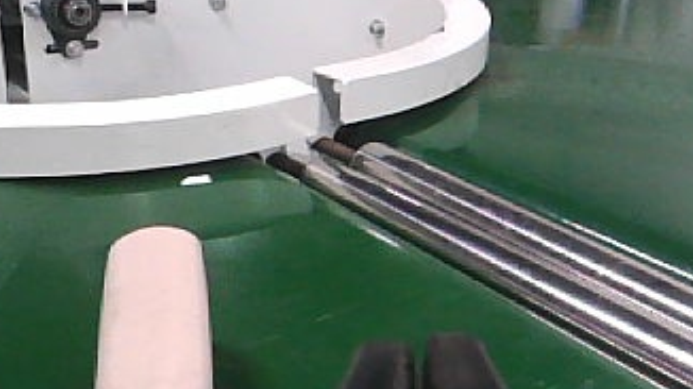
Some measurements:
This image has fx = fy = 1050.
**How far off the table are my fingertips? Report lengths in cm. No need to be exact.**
18 centimetres

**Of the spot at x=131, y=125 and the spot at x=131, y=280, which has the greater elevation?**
The spot at x=131, y=280

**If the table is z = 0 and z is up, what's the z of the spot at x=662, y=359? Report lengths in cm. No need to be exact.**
0 centimetres

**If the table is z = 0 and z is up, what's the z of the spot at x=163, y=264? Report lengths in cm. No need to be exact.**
5 centimetres

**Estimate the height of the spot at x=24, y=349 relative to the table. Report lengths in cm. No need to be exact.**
0 centimetres

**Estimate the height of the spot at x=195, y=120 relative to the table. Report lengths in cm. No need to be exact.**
3 centimetres

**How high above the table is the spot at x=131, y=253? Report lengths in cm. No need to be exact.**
5 centimetres

